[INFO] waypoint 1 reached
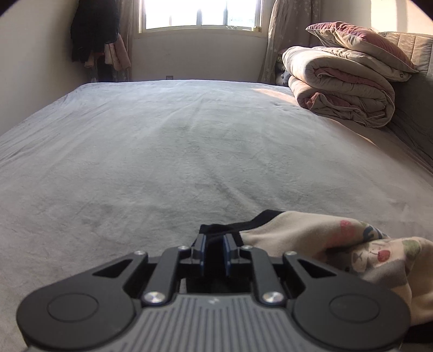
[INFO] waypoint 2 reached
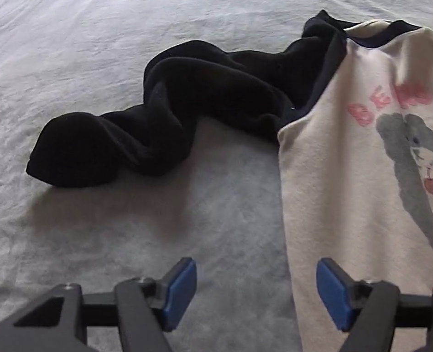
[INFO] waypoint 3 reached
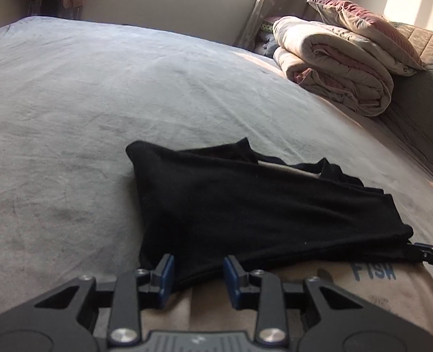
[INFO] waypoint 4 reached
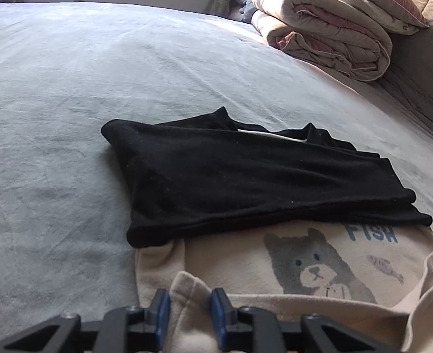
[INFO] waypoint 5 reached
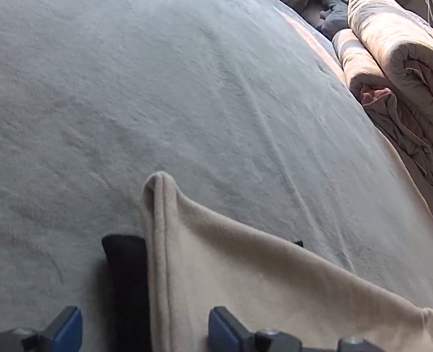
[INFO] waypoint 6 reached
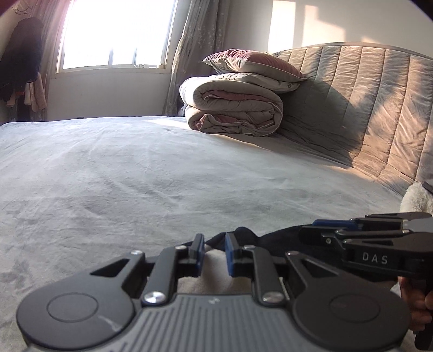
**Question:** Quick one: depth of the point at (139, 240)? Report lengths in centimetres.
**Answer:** 23.8 centimeters.

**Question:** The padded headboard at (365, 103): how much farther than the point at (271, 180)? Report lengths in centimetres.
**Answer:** 16.4 centimeters.

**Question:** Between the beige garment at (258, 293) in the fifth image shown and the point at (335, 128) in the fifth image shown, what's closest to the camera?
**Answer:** The beige garment at (258, 293) in the fifth image shown.

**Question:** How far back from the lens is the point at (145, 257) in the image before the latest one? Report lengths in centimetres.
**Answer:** 18.7 centimeters.

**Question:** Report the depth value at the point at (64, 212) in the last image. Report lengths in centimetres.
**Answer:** 25.0 centimeters.

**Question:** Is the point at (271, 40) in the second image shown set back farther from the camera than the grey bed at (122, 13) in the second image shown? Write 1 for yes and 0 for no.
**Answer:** 0

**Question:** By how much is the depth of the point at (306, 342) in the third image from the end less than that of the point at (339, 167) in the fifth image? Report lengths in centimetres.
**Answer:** 43.9 centimeters.

